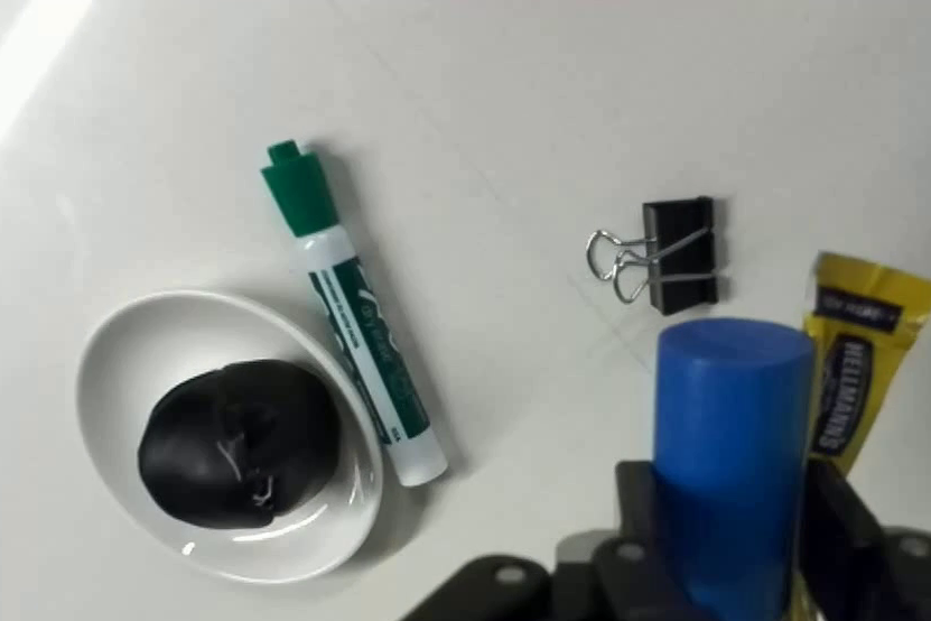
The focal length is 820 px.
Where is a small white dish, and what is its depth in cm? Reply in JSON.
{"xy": [175, 334], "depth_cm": 29.0}
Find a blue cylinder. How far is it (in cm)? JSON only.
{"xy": [733, 362], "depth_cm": 14.4}
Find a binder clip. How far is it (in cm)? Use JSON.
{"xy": [678, 244], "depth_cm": 24.2}
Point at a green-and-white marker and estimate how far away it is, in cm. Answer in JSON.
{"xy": [294, 175], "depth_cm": 25.3}
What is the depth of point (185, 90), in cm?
26.3
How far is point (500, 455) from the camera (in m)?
0.299
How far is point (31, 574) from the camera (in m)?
0.374
